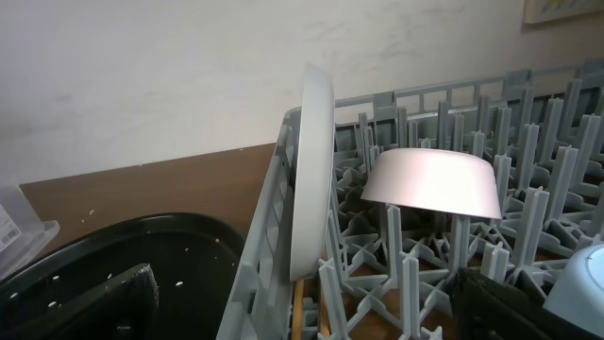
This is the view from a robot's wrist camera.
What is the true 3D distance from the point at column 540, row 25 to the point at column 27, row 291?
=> ~34.2 in
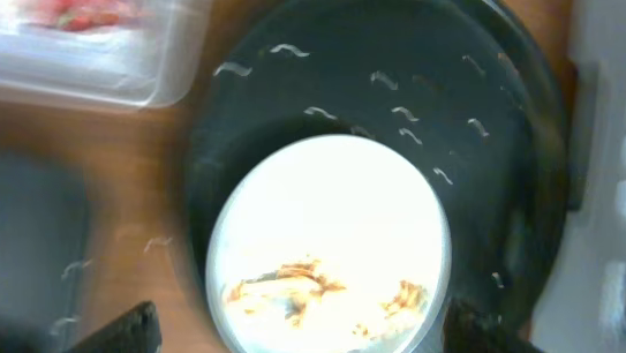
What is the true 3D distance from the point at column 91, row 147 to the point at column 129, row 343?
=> ~7.6 in
